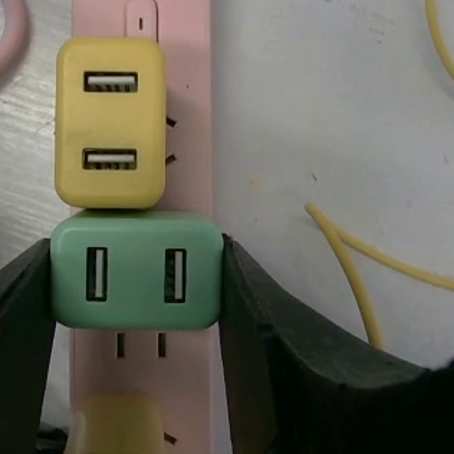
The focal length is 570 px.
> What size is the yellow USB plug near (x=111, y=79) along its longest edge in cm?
3.7 cm
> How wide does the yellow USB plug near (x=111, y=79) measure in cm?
2.4 cm
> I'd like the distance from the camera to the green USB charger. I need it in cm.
12.7 cm
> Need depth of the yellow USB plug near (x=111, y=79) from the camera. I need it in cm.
12.4 cm
